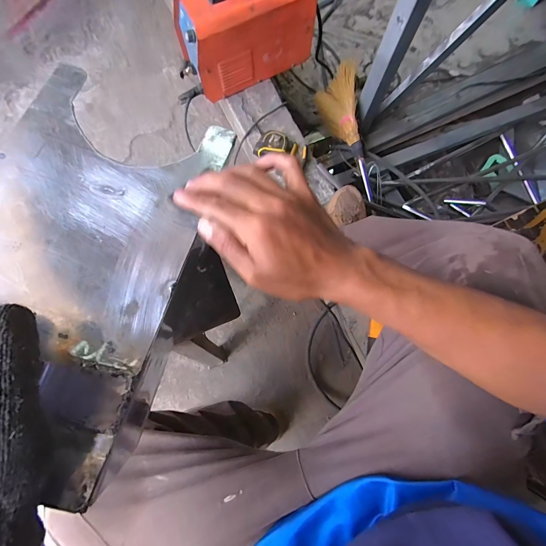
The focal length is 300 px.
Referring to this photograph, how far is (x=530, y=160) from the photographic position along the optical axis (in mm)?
1175

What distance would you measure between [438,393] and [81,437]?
32.2 cm

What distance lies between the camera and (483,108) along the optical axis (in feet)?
3.954

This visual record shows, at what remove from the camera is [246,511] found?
335 millimetres

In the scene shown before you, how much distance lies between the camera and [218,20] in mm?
656

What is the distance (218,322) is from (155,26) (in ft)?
3.592

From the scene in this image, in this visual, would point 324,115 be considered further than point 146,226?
Yes

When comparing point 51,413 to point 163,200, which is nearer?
point 51,413

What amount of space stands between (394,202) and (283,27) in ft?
1.983

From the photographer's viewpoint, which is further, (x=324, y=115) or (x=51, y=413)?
(x=324, y=115)

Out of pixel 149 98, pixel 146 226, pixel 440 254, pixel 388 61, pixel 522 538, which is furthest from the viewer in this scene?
pixel 149 98

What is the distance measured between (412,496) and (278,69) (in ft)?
3.195

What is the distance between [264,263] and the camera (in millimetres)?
236

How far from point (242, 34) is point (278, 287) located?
0.735 m

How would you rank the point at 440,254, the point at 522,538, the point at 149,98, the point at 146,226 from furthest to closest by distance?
the point at 149,98, the point at 440,254, the point at 146,226, the point at 522,538

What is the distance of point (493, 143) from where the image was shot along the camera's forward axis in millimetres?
1113

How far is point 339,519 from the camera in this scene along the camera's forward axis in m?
0.312

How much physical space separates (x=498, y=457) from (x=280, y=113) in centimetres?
85.5

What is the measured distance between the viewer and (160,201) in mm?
276

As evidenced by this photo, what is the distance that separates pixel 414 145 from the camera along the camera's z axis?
1095 millimetres

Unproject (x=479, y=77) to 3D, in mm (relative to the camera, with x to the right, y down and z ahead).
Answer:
(718, -679, 1044)

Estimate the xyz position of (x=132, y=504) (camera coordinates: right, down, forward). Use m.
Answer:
(-0.163, 0.268, 0.348)

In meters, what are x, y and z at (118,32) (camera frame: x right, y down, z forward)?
(-0.521, -0.812, 1.014)
